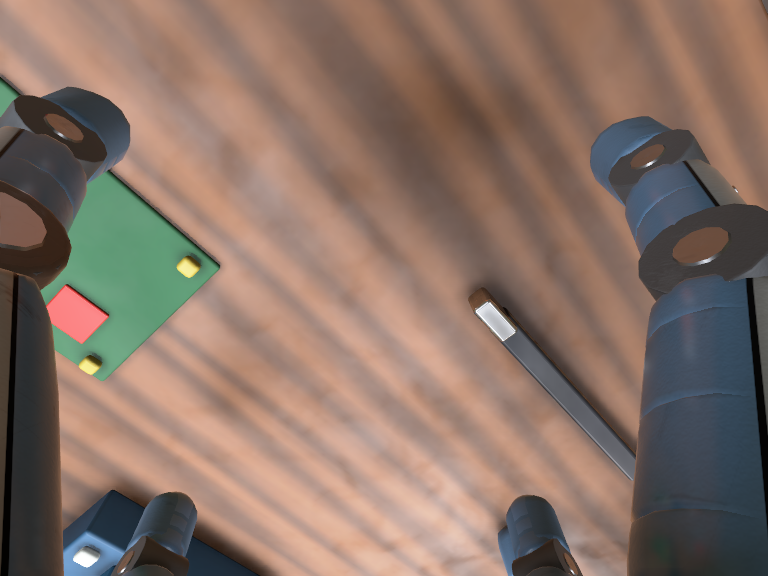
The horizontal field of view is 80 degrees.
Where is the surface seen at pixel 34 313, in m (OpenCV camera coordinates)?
(-0.051, 0.004, 0.067)

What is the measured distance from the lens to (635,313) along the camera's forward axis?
22.3 cm

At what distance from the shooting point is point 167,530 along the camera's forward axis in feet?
0.585

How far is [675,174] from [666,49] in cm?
10.9

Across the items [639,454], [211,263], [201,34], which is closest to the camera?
[639,454]

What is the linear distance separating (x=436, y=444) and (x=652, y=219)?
0.191 metres

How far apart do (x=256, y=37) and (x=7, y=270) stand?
134 millimetres

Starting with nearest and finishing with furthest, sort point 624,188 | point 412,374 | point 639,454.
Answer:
1. point 639,454
2. point 624,188
3. point 412,374

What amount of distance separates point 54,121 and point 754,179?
25.0 cm

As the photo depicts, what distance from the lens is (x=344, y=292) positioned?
0.212m

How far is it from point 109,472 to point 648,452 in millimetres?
281

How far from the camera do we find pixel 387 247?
8.01 inches

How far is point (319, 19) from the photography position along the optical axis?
0.165 m

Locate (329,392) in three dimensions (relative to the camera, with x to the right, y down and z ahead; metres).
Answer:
(-0.028, 0.054, 0.236)

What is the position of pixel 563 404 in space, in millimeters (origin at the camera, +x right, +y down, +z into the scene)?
(90, 59, 231)

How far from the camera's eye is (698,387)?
2.40 inches

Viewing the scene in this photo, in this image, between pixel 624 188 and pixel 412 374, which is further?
pixel 412 374

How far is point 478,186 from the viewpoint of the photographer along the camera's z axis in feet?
0.634

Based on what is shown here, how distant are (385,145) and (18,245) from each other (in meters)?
0.137

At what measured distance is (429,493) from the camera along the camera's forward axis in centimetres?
27.0

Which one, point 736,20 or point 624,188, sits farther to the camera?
point 736,20

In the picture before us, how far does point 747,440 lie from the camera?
5.4 centimetres

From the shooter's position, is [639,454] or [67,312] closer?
[639,454]
